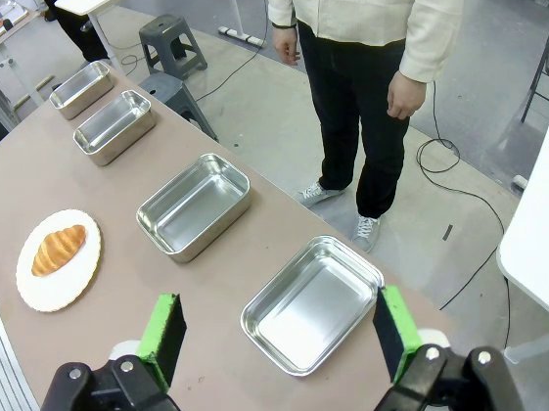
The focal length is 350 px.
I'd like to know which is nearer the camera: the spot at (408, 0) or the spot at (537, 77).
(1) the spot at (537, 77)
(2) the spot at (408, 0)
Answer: (2)
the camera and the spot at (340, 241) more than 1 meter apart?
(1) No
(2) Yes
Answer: (1)
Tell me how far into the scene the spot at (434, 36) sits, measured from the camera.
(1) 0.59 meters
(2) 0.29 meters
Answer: (1)
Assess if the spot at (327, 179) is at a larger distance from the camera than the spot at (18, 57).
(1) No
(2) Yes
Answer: (1)
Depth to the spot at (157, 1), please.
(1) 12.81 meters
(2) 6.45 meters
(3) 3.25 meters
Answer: (3)
